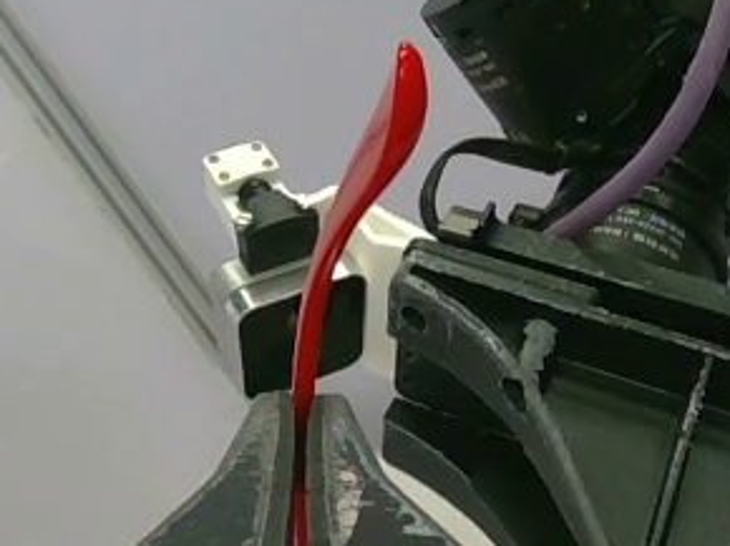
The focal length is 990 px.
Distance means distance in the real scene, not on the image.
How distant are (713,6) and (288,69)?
0.60 metres

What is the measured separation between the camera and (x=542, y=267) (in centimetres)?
25.1

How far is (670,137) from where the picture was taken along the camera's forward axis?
0.28m

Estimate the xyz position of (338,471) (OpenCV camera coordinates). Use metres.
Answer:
(-0.003, 0.022, 0.107)

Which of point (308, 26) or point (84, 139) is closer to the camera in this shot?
point (308, 26)

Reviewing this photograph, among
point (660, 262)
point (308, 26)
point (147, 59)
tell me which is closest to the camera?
point (660, 262)

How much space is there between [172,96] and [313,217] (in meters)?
0.65

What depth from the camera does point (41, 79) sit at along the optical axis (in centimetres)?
92.1

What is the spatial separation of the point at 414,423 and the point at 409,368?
1.6 cm

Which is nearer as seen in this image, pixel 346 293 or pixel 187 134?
pixel 346 293

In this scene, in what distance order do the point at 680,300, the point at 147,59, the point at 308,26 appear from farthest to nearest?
the point at 147,59
the point at 308,26
the point at 680,300

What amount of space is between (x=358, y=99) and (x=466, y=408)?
0.61 meters

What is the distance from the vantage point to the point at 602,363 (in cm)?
23.9

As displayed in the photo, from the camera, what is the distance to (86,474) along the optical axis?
843 mm

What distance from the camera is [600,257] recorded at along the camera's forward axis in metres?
0.25

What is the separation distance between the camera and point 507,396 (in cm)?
23.4

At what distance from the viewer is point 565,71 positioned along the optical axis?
0.29 m

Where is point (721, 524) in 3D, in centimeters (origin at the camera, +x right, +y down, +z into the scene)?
(7.8, 5.5, 21.7)

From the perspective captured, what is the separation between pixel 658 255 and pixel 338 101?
2.004ft

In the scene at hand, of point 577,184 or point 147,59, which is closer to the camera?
point 577,184

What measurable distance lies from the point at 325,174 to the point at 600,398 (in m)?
0.68

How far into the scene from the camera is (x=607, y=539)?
21.0 cm

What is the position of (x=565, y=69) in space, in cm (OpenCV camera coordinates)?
(5.8, -5.9, 28.7)
